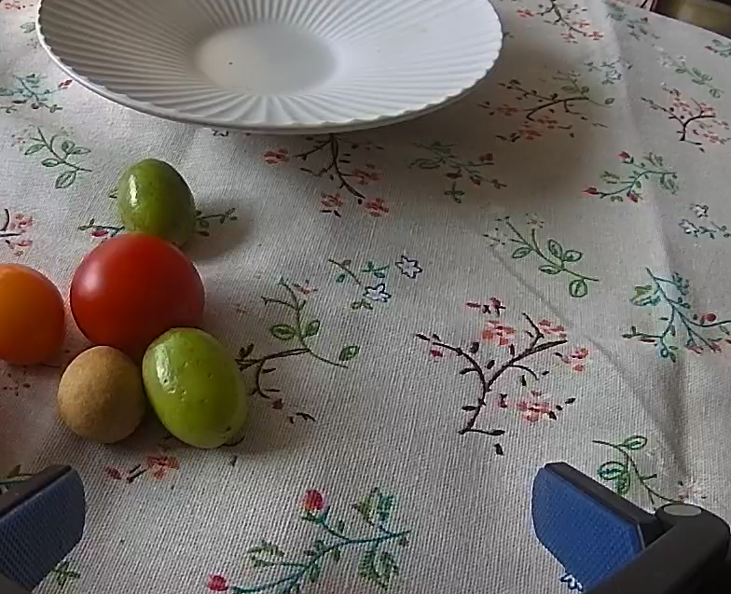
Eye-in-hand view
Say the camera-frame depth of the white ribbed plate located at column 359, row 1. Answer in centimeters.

33.9

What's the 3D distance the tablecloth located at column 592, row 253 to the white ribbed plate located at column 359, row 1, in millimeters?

182

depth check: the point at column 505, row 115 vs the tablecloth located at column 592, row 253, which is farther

point at column 505, row 115

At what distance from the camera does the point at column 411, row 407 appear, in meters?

0.206

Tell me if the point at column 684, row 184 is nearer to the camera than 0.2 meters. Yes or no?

No

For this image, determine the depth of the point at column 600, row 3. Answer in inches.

16.0

